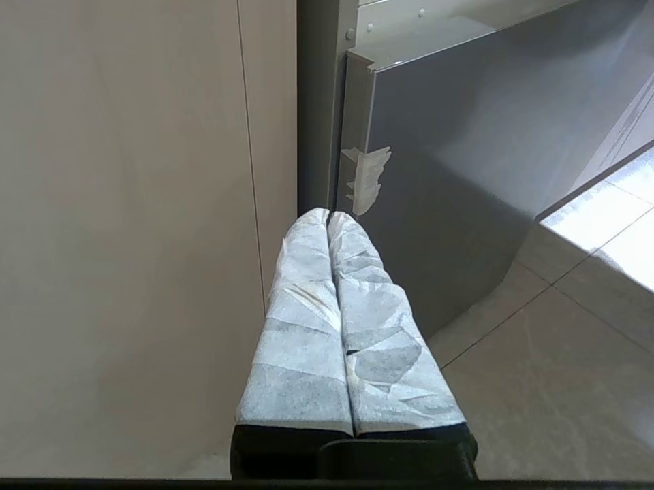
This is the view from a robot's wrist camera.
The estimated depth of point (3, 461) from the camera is 22.3 in.
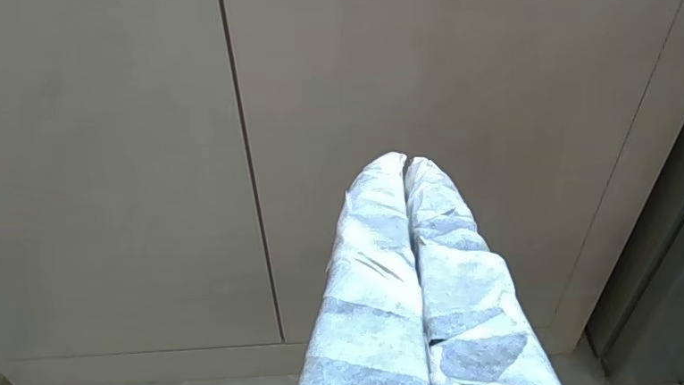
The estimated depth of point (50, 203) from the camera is 29.1 in.
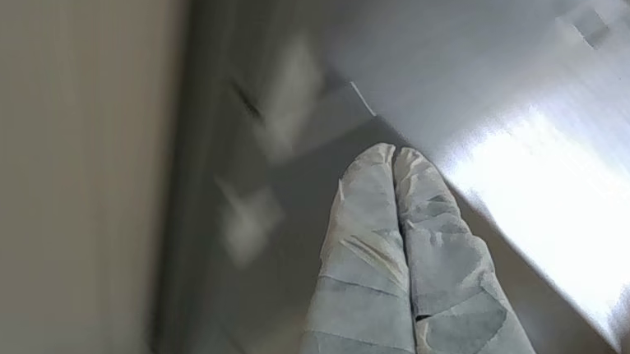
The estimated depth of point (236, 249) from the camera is 22.5 in.
